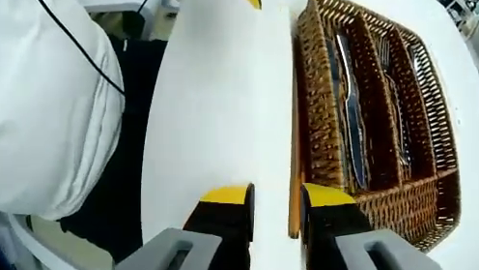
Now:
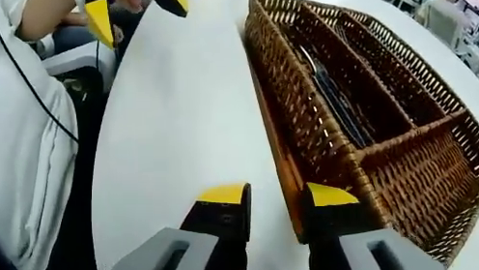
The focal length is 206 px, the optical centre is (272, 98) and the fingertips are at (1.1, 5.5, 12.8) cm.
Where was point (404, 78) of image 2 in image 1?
[418, 117]
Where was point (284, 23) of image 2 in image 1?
[335, 23]
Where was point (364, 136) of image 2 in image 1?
[365, 172]
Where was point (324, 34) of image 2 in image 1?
[367, 54]
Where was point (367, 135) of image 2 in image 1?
[367, 170]
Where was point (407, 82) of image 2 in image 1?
[418, 122]
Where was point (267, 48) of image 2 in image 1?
[311, 57]
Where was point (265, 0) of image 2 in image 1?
out of view
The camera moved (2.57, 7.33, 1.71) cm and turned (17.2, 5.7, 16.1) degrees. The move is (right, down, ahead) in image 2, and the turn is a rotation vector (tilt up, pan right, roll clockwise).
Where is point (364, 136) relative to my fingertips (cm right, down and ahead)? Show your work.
Match in image 1: (365, 172)
Lens distortion: significant, but it mostly cancels in the depth
With the camera's turn undone = (365, 172) rotated by (-17.2, -5.7, -16.1) degrees = (380, 215)
Disparity in y = 215 - 136 = 79 px
Pixels from centre = 215 - 98 = 117 px
Depth = (focal length * move down - pixels from centre * move ahead) / disparity = (206 * 7.33 - 117 * 1.71) / 79 = (1509.98 - 200.07) / 79 = 1309.91 / 79 = 16.6 cm
Right of the camera ~ 8.1 cm
Down from the camera ~ 3.4 cm
From the fingertips = (right, down, depth) - fingertips = (8.1, 3.4, 16.6) - (1.1, 5.5, 12.8) = (7.0, -2.1, 3.8) cm
Between the fingers? no
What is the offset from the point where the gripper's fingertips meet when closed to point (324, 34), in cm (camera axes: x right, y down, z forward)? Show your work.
Match in image 1: (367, 54)
Lens distortion: significant, but it mostly cancels in the depth
With the camera's turn undone = (367, 54) rotated by (-17.2, -5.7, -16.1) degrees = (334, 96)
Disparity in y = 96 - 34 = 62 px
Pixels from centre = 96 - 98 = -2 px
Depth = (focal length * move down - pixels from centre * move ahead) / disparity = (206 * 7.33 - (-2) * 1.71) / 62 = (1509.98 - (-3.42)) / 62 = 1513.4 / 62 = 24.4 cm
Right of the camera ~ 6.7 cm
Down from the camera ~ -8.1 cm
From the fingertips = (right, down, depth) - fingertips = (6.7, -8.1, 24.4) - (1.1, 5.5, 12.8) = (5.6, -13.6, 11.6) cm
Between the fingers? no
